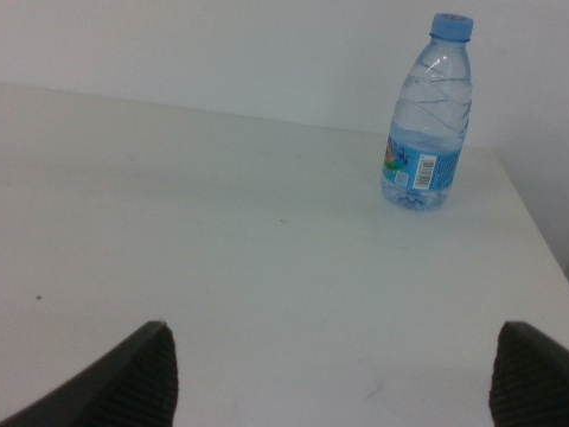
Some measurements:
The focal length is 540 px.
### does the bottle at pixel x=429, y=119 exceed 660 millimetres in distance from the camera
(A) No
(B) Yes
A

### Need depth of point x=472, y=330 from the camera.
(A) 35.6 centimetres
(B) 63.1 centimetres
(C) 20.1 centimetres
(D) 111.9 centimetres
A

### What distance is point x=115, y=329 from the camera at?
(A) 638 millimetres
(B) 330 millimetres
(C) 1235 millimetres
B

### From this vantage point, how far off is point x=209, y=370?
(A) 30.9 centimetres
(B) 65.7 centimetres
A

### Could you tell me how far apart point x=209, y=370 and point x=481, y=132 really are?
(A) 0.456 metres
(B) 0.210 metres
A

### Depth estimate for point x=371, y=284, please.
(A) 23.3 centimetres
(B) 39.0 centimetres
B

